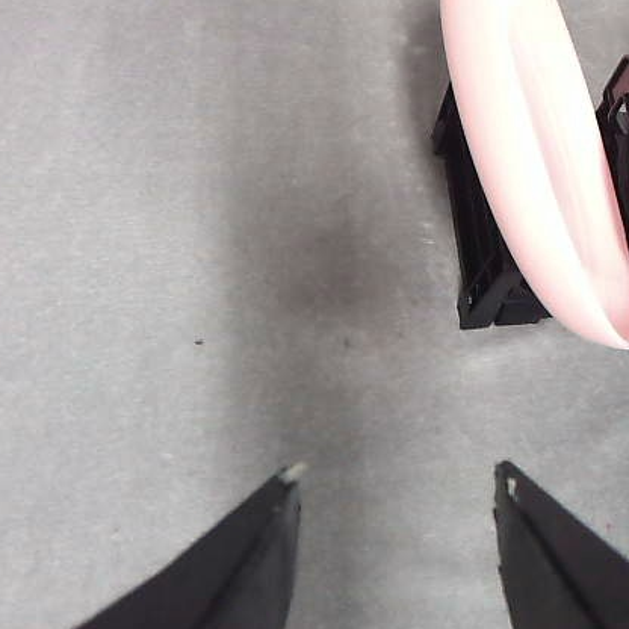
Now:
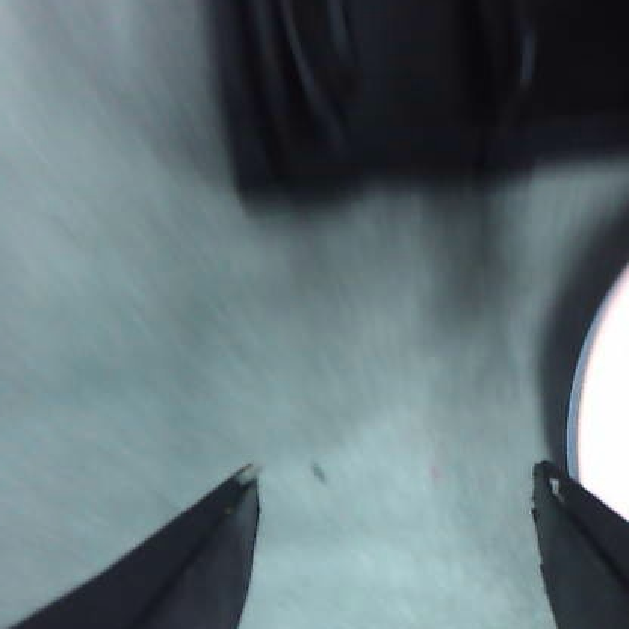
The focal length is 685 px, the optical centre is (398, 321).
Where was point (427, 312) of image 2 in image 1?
[595, 408]
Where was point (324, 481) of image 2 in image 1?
hidden
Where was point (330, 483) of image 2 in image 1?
hidden
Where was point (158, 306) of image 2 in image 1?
[407, 398]
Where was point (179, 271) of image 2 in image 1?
[420, 374]
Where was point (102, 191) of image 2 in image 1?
[369, 318]
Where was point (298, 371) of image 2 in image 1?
[505, 449]
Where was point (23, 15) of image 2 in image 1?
[319, 204]
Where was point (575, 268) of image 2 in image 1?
out of view
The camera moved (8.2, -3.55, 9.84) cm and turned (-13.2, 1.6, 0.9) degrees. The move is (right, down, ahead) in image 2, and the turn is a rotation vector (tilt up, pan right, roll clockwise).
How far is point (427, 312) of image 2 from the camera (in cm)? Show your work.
In image 1: (595, 408)
Lens distortion: small
With the camera's turn undone = (595, 408) rotated by (13.2, -1.6, -0.9) degrees = (574, 246)
Disparity in x = 574 − 427 = 147 px
Pixels from centre = 574 − 398 = 176 px
Depth = (focal length × move right − pixels from centre × move ahead) / disparity = (685 × 8.2 − 176 × 9.84) / 147 = (5617 − 1731.84) / 147 = 3885.16 / 147 = 26.4 cm
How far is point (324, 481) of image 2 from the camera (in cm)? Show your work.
In image 1: hidden, so can't triangulate
Estimated depth ≈ 25.2 cm
